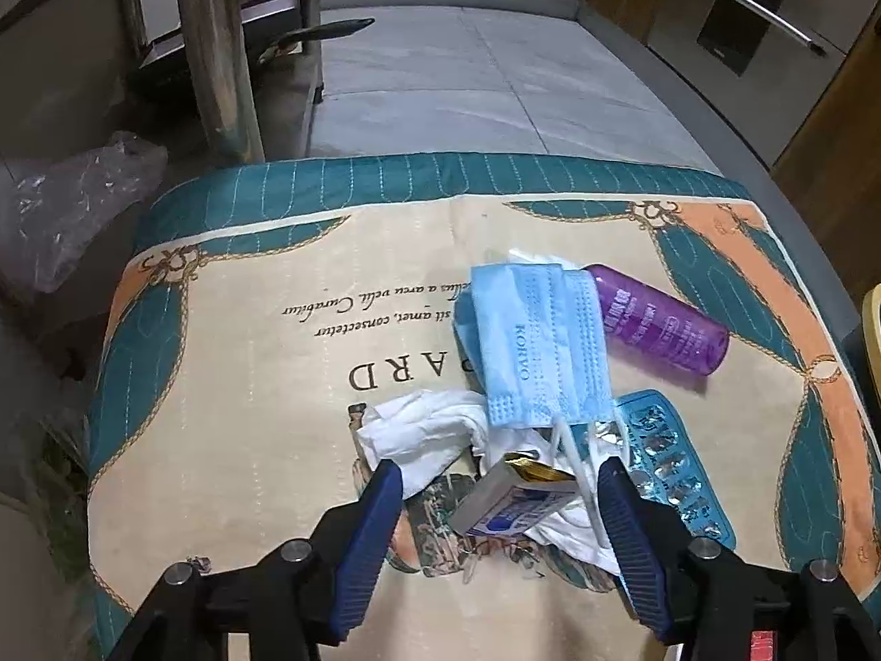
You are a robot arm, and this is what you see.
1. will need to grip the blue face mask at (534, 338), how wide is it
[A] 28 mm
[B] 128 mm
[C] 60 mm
[C]
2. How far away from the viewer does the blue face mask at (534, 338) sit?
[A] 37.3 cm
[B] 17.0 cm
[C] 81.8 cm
[B]
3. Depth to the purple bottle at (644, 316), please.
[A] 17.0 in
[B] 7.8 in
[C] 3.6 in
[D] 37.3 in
[B]
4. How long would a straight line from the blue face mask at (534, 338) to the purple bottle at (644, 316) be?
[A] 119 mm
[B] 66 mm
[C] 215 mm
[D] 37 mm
[B]
